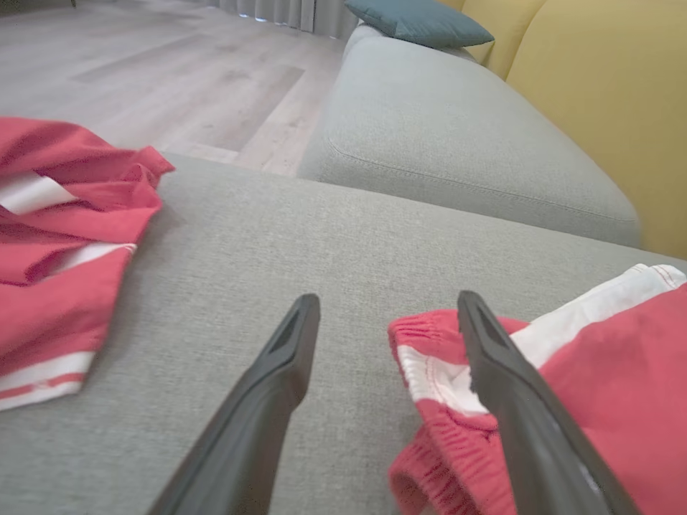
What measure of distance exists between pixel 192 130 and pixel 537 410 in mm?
1357

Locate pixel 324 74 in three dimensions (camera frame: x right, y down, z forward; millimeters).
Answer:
(-110, -1083, 2137)

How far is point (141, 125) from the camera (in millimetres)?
1196

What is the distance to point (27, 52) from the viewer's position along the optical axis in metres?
1.541

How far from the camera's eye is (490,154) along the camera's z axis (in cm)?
52.3

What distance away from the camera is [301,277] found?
21.5 centimetres

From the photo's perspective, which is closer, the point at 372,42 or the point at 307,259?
the point at 307,259

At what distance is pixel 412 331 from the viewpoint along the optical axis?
5.05 inches

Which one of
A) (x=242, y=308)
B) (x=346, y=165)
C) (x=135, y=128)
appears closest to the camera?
(x=242, y=308)

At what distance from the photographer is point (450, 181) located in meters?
0.489

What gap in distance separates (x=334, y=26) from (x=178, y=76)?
212.2 centimetres

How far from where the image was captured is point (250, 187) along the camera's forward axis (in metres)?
0.300

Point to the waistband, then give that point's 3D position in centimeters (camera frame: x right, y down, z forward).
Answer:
[430, 358], at (3.2, 3.7, 12.4)

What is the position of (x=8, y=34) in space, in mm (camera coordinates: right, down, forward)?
(-1497, -998, 1672)

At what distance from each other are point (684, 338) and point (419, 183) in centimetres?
35.5

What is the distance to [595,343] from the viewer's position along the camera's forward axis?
0.161 meters

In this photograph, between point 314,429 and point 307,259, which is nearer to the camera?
point 314,429

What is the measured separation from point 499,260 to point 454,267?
0.046 m
